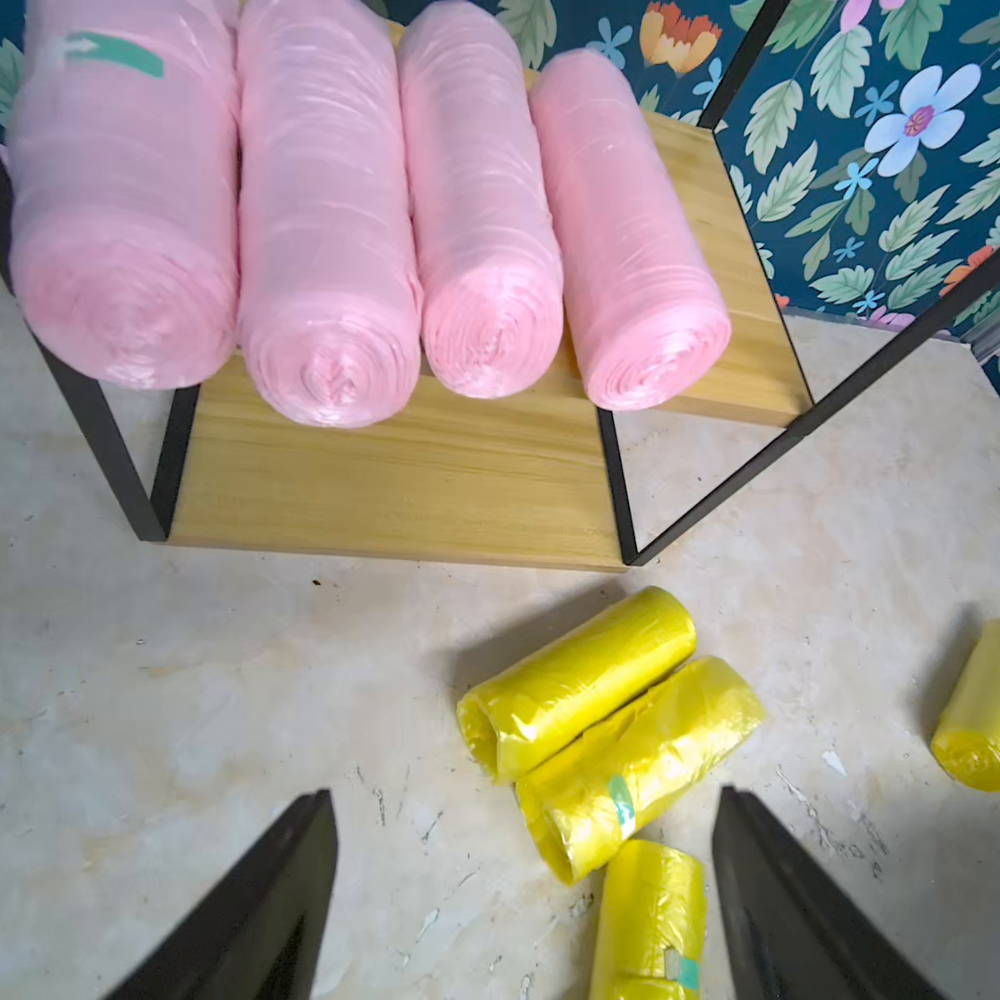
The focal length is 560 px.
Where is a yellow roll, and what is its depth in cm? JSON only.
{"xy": [521, 717], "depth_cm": 27.8}
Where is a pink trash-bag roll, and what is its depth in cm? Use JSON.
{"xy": [121, 137], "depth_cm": 12.9}
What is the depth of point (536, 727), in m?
0.279
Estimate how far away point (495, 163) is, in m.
0.171
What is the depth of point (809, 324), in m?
0.630
